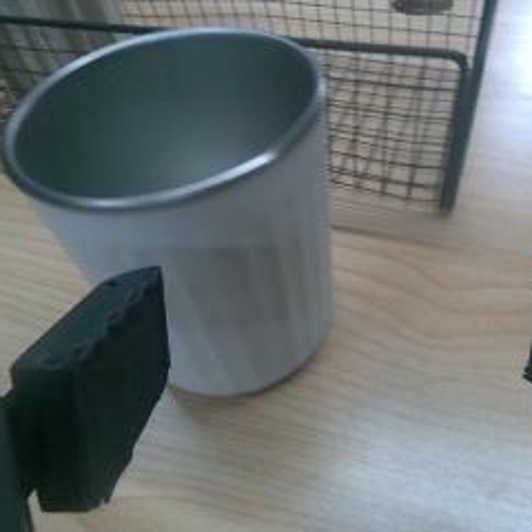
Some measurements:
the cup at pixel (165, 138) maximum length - 11.9 cm
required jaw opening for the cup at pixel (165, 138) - 7.4 cm
